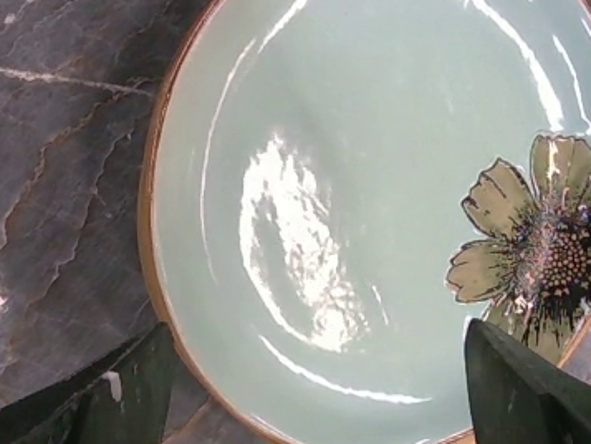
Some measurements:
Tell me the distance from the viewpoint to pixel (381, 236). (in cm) 24.6 centimeters
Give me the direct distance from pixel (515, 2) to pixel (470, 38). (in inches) 0.8 inches
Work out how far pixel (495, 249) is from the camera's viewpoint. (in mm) 263 millimeters
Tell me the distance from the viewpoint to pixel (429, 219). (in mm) 252 millimeters
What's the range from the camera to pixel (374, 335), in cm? 24.7 centimeters
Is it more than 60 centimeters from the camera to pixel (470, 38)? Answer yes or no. no
